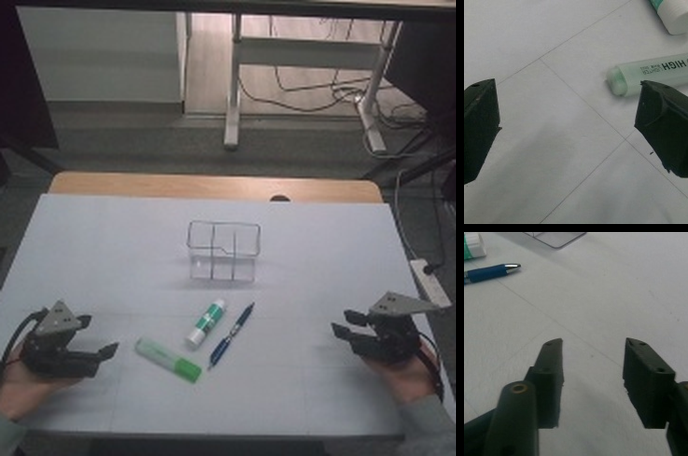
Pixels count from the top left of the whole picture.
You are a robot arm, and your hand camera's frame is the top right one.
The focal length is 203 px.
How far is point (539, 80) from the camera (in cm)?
15.8
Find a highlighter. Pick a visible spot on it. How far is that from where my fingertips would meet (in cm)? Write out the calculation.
Where the fingertips would meet: pixel (563, 103), depth ≈ 10.8 cm
Highlighter: pixel (679, 68), depth ≈ 14.9 cm
Forward = object depth − fingertip depth = 14.9 − 10.8 = 4.1 cm
Right of the fingertips ≈ 8.8 cm
Down from the fingertips ≈ -2.8 cm
Distance = √(forward² + right² + down²) = √(4.1² + 8.8² + (-2.8)²) = 10.1 cm
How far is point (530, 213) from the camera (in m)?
0.116
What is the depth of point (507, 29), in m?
0.183
